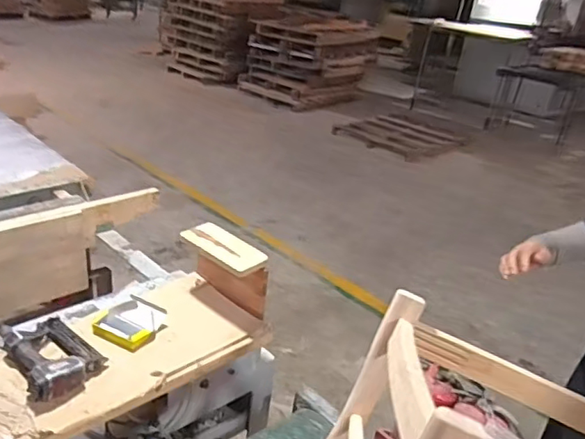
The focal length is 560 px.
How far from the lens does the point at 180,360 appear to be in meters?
1.190

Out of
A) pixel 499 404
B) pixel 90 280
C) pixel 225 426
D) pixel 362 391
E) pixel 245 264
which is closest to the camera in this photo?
pixel 362 391

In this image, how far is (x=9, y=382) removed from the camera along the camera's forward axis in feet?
3.537

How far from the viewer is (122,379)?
1.130 meters

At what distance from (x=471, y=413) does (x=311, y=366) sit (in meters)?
1.059

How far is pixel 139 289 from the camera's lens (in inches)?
58.24

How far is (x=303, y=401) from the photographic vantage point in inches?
55.14

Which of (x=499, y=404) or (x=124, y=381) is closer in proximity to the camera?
(x=124, y=381)

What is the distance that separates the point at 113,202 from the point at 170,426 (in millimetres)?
1026

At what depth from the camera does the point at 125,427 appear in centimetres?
119.7

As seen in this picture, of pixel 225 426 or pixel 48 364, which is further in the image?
pixel 225 426

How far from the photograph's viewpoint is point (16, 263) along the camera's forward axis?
176.8 centimetres

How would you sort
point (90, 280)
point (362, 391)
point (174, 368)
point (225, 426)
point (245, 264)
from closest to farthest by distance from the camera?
point (362, 391), point (174, 368), point (245, 264), point (225, 426), point (90, 280)

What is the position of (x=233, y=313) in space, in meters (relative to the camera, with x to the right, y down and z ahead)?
(-0.147, 0.232, 1.343)

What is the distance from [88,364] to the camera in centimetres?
111.1

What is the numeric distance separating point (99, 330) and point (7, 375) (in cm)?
22.0

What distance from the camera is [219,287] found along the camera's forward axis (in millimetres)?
1428

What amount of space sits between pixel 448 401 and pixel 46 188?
163.9cm

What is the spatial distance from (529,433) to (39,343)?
139.0cm

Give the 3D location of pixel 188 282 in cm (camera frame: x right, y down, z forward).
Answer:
(-28.4, 17.4, 148.6)

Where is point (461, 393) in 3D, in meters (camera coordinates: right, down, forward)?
(0.510, 0.533, 1.719)

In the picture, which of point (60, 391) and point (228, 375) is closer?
point (60, 391)

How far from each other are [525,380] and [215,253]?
741 mm
